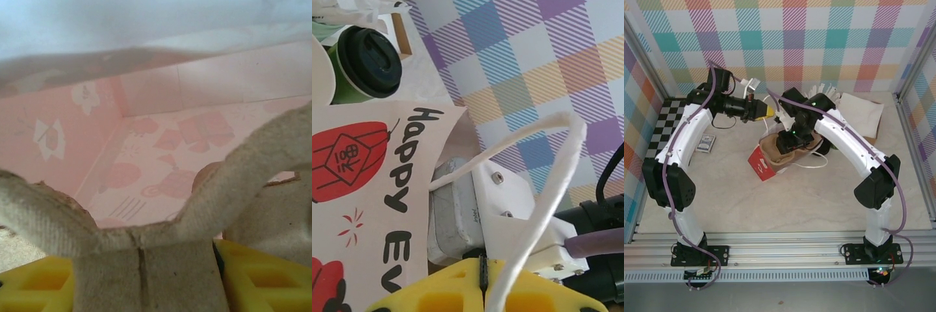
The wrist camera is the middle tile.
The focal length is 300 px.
Judging from the image, how far is the takeout coffee seen at <370, 58> from point <605, 79>?
(1) 530 millimetres (2) 363 millimetres (3) 249 millimetres
=> 1
How much farther off is the takeout coffee seen at <370, 58> than point <502, 299>?
(1) 165 millimetres (2) 290 millimetres
=> 2
What distance separates point <411, 268> from the camera?
(1) 469 millimetres (2) 56 millimetres (3) 231 millimetres (4) 114 millimetres
=> 4
Is point <619, 78> set back farther from the camera than point <446, 227>?
(1) Yes (2) No
=> 1
Is point <516, 232> or point <605, 79> the nearer one?
(1) point <605, 79> (2) point <516, 232>
=> 2
distance point <546, 92> and point <619, 78>
(1) 111 millimetres (2) 165 millimetres
=> 2
Say the depth of point <546, 92>.
(1) 269 millimetres (2) 440 millimetres (3) 722 millimetres (4) 1183 millimetres
=> 3
